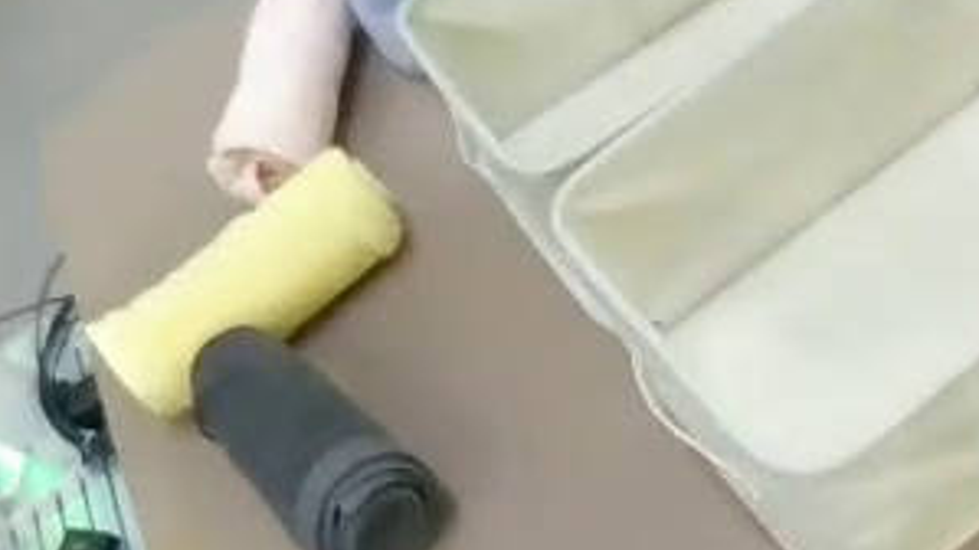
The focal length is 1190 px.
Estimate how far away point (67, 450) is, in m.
1.080
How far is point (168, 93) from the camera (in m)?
1.072
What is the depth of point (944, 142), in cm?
65.6
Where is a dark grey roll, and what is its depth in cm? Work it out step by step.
Location: (345, 489)
Opposite edges: (264, 500), (356, 407)
Size in pixels = sqrt((356 - 264)^2 + (500 - 407)^2) = 131 px
Physical size: about 7.4 cm
Distance from the camera = focal length * physical size / size in pixels = 1190 * 7.4 / 131 = 67.2 cm
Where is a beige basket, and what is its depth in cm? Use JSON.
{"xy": [928, 240], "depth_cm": 62.8}
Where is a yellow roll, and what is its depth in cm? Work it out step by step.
Location: (286, 256)
Opposite edges: (121, 383), (379, 188)
Size in pixels = sqrt((379 - 121)^2 + (383 - 188)^2) = 323 px
Physical size: about 21.7 cm
Distance from the camera = focal length * physical size / size in pixels = 1190 * 21.7 / 323 = 79.9 cm
